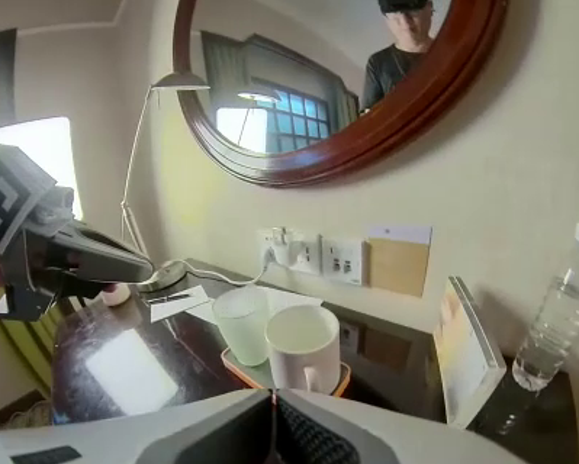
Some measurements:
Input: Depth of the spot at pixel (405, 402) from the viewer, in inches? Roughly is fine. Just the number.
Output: 8
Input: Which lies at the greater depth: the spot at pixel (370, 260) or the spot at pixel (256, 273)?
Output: spot at pixel (256, 273)
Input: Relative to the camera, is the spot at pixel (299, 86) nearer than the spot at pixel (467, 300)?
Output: No
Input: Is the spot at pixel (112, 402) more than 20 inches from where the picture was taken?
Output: No
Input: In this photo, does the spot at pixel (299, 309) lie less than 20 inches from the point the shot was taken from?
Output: Yes
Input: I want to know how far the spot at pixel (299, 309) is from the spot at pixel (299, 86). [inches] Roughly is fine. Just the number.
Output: 15
